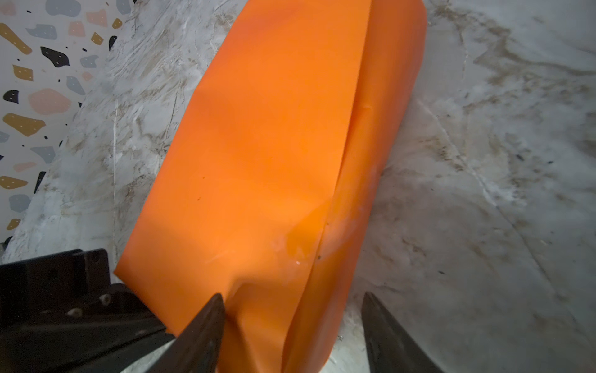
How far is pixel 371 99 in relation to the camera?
0.309ft

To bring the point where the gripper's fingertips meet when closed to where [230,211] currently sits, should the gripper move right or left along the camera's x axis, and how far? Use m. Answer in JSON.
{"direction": "left", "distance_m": 0.033}

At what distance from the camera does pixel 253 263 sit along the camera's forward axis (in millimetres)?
92

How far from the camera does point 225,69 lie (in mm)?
138

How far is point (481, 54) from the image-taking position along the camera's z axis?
0.153 meters

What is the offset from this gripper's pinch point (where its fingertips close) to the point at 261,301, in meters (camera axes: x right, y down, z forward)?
(-0.014, -0.006, -0.009)

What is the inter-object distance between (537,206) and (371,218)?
9.0cm

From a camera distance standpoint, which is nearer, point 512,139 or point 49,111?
point 512,139

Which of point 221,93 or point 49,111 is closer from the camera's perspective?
point 221,93

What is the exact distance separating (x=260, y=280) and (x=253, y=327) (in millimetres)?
17

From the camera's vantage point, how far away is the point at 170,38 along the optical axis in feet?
1.213

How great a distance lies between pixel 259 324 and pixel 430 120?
167mm

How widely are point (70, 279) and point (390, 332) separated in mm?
187

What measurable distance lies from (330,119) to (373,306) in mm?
76

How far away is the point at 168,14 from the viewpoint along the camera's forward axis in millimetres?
399

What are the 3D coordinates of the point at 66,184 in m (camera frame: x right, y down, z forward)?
(-0.423, -0.002, 0.388)

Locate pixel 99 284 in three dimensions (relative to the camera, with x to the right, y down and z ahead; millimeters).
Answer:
(-133, 64, 142)

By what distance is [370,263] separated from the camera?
147mm

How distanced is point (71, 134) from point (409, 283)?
647mm

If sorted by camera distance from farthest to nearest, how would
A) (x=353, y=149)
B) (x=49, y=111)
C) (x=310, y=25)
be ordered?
(x=49, y=111) → (x=310, y=25) → (x=353, y=149)

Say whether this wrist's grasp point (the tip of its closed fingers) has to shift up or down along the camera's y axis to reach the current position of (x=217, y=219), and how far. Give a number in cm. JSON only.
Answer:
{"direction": "up", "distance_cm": 3.4}

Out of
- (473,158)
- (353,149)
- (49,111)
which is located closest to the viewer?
(353,149)

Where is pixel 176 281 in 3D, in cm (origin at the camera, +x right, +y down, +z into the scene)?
(-6.1, 4.7, 10.9)

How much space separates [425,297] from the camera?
130 mm

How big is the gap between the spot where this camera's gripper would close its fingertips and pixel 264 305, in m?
0.017

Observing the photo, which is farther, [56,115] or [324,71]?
[56,115]

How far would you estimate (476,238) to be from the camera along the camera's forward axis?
0.127 meters
